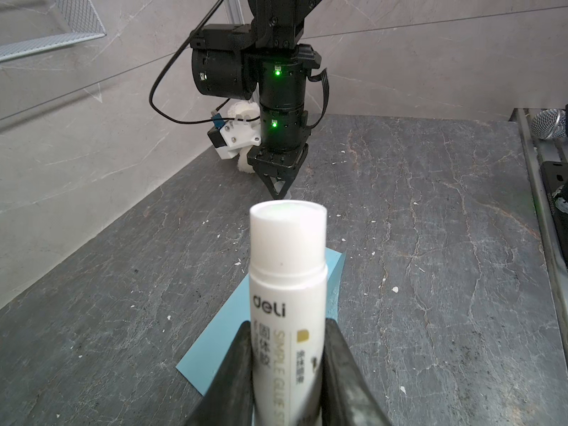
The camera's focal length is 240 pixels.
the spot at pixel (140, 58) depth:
52.7 cm
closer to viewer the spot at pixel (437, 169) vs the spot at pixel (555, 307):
the spot at pixel (555, 307)
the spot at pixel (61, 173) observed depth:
45.7 cm
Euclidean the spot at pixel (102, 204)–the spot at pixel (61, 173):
9.0 cm
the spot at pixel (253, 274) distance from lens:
7.0 cm
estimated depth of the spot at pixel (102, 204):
52.4 cm
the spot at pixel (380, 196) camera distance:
41.4 cm
